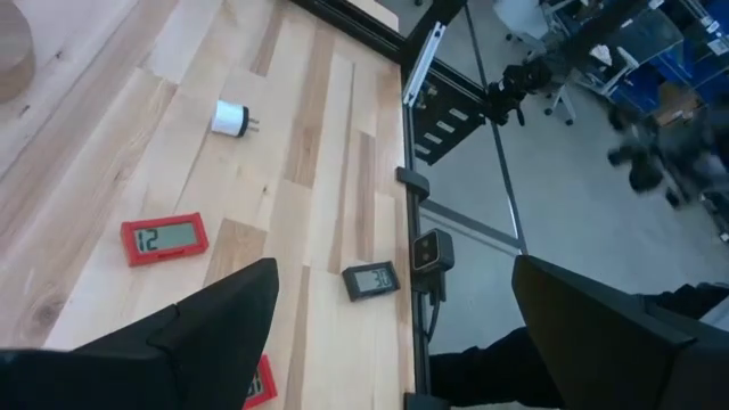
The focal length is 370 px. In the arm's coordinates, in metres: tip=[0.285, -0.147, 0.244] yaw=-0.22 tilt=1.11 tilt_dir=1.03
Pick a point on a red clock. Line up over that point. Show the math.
Red clock: pixel (161, 239)
Where the gripper would land: below the image
Gap right in the image: about -0.072 m
Gap up in the image: about 0.122 m
Image right, in the arm's axes = (cos(yaw), sin(yaw)) = (cos(-0.22), sin(-0.22)) = (0.976, -0.218)
Image up, in the arm's axes = (-sin(yaw), cos(yaw)) = (0.218, 0.976)
Move = gap right * image right + gap up * image up = -0.072 * (0.976, -0.218) + 0.122 * (0.218, 0.976) = (-0.044, 0.135) m
Goal = tip + move = (0.285, -0.147) + (-0.044, 0.135) = (0.241, -0.012) m
Length of the move = sqrt((-0.044)^2 + 0.135^2) = 0.142 m
Already lined up (within 0.02 m)? 0.142 >= 0.02, so no
